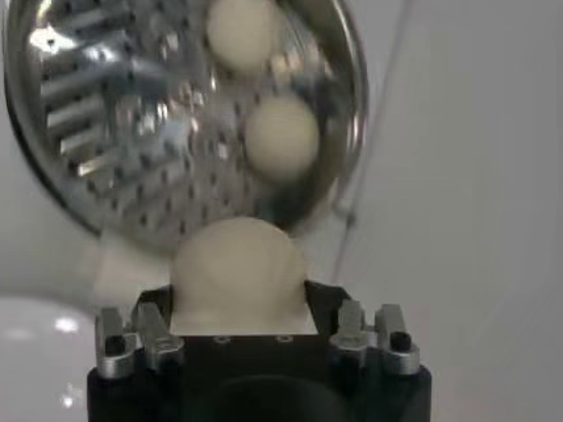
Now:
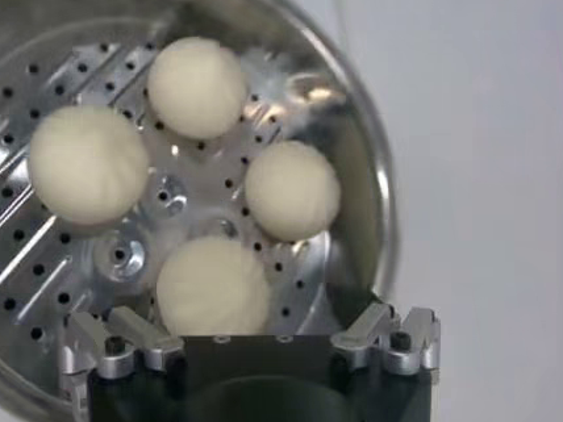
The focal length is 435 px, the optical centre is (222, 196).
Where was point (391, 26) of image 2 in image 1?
[431, 67]
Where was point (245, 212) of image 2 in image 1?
[240, 138]
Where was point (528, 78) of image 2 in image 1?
[512, 146]
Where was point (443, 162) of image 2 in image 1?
[420, 191]
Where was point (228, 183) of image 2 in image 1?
[237, 111]
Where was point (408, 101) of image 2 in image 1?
[416, 133]
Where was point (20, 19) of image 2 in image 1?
out of view
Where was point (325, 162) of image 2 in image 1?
[316, 126]
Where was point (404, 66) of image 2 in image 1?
[426, 103]
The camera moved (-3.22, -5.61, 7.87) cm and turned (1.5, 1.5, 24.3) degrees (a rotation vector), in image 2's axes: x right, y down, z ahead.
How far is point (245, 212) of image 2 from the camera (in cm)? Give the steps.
Match in image 1: (240, 138)
Lens distortion: small
Corrected for the turn = (240, 138) rotated by (-1.5, -1.5, -24.3) degrees = (206, 149)
Parallax in y = 149 - 212 = -63 px
Pixels from centre = 149 - 196 = -47 px
Depth = (focal length · move down - pixels from centre · move ahead) / parallax = (435 · (-5.61) - (-47) · 7.87) / (-63) = (-2440.35 - (-369.89)) / (-63) = -2070.46 / (-63) = 32.9 cm
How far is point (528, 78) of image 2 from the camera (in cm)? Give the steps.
Match in image 1: (512, 146)
Lens distortion: small
Corrected for the turn = (512, 146) rotated by (-1.5, -1.5, -24.3) degrees = (452, 48)
Parallax in x = 452 - 528 = -76 px
Pixels from centre = 452 - 222 = 230 px
Depth = (focal length · move right - pixels from centre · move ahead) / parallax = (435 · (-3.22) - 230 · 7.87) / (-76) = (-1400.7 - 1810.1) / (-76) = -3210.8 / (-76) = 42.2 cm
